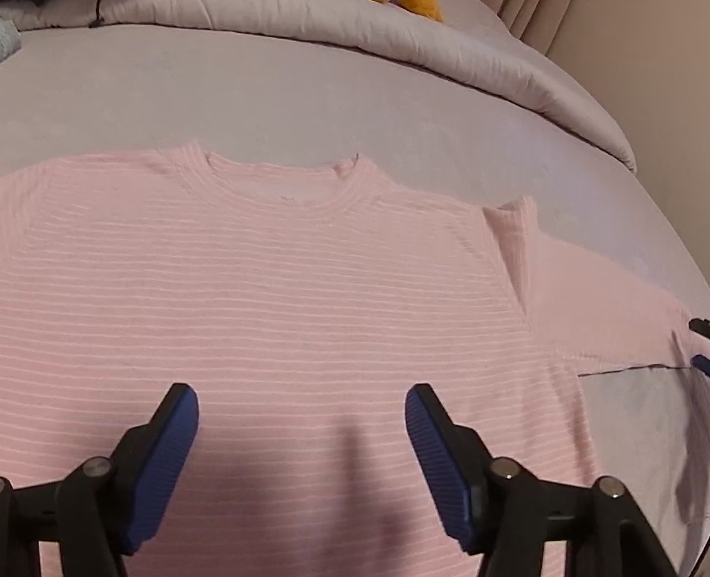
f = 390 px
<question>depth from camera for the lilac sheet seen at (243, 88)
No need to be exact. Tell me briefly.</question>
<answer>The depth is 31 cm.</answer>
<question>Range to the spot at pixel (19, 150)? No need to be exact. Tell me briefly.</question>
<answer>I'd estimate 18 cm.</answer>
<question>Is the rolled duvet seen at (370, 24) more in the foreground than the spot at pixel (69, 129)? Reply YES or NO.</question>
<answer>NO</answer>
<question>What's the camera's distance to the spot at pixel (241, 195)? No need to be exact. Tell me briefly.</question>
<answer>Close to 22 cm.</answer>
